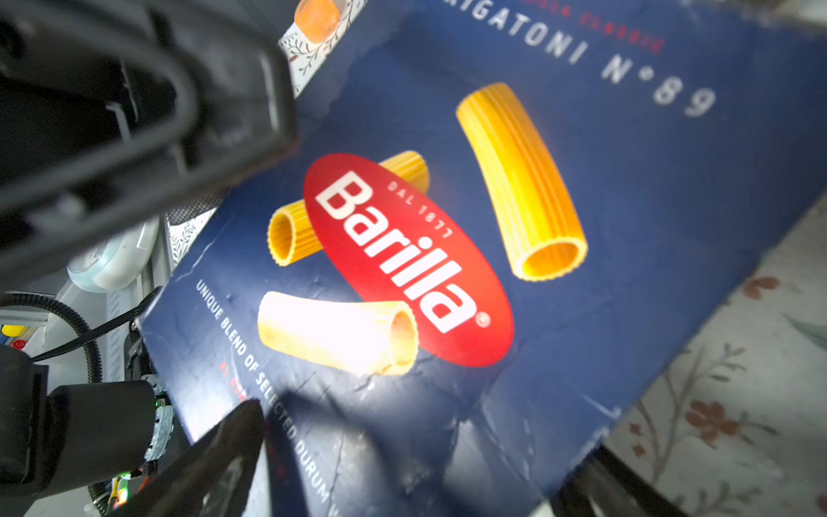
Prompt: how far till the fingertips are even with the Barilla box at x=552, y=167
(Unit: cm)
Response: I'd say 1.4 cm.

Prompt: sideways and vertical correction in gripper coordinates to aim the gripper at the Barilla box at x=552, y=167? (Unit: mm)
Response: Go 39 mm right and 73 mm up.

